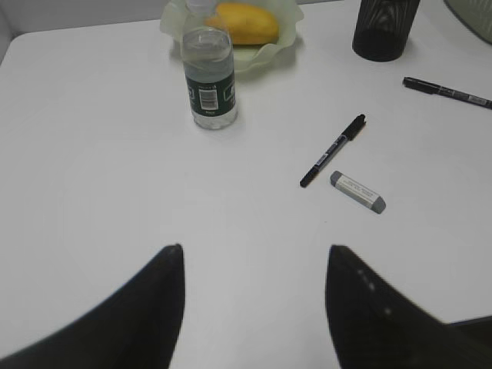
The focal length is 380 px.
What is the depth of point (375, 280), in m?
0.09
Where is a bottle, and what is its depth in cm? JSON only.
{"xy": [209, 77], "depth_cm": 42.9}
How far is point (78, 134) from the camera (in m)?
0.49
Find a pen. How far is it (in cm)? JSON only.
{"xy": [332, 150], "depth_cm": 45.6}
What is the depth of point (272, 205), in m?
0.42
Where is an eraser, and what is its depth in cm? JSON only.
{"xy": [357, 191], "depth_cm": 41.2}
